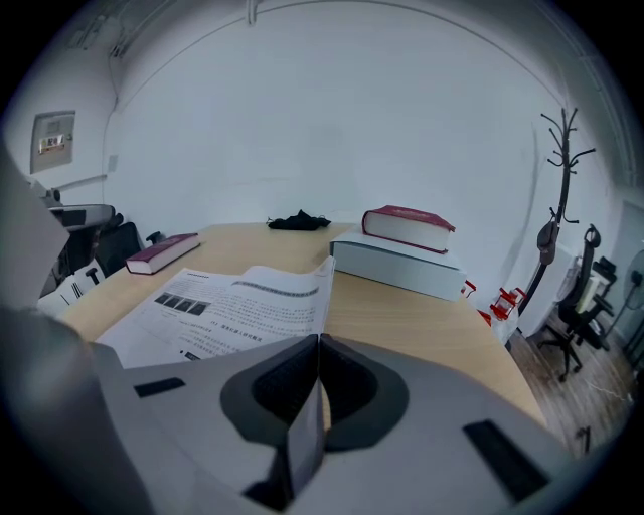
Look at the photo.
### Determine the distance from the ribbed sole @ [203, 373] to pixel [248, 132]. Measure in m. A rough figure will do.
Ribbed sole not visible

